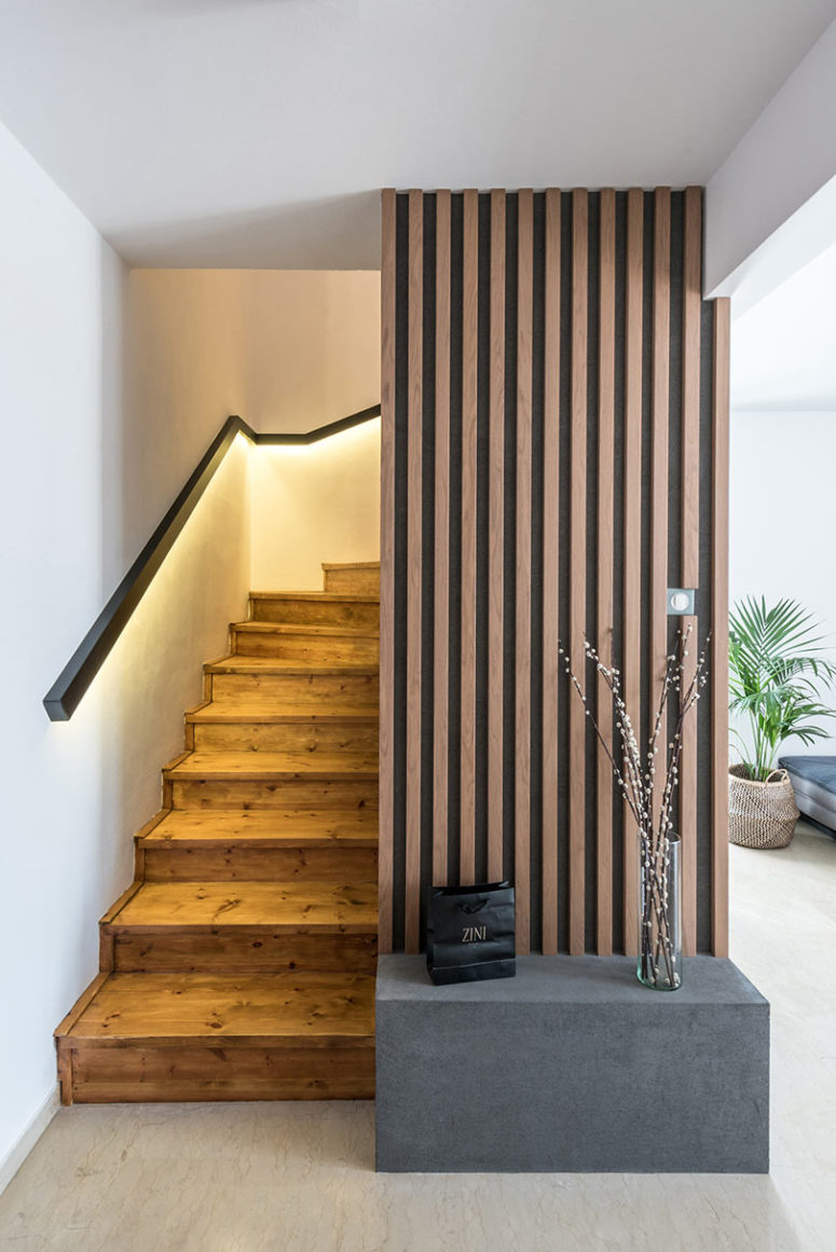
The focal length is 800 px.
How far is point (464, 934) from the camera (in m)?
2.07
